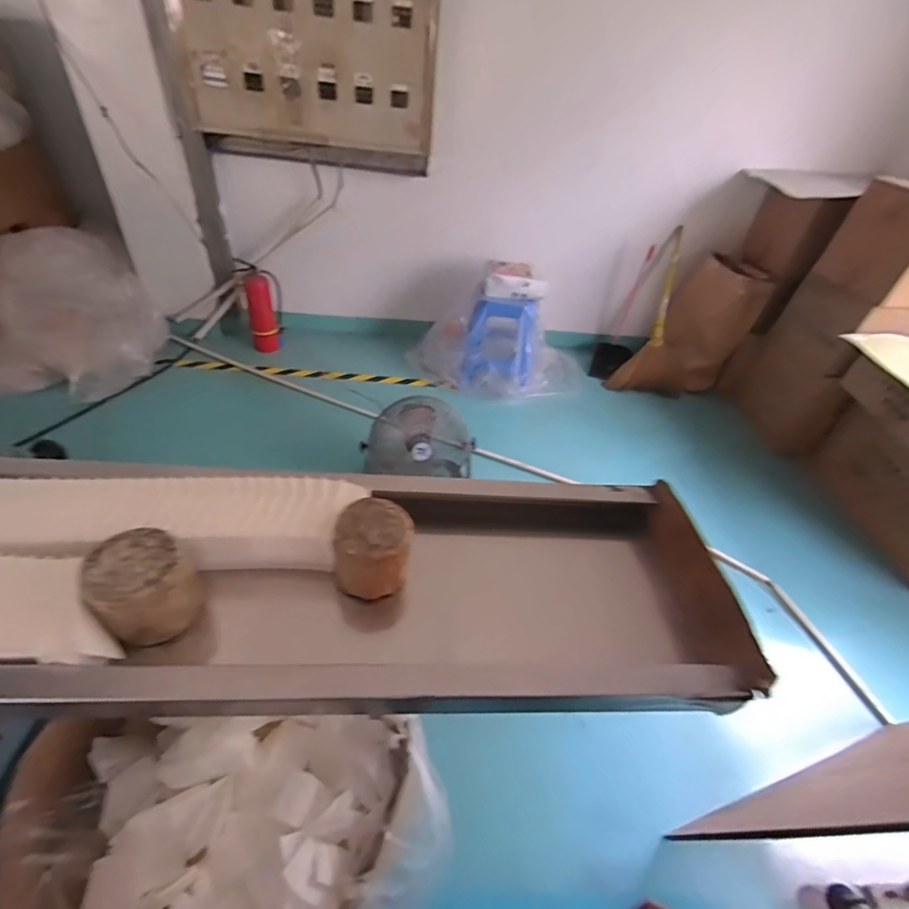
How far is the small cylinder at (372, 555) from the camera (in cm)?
60.1
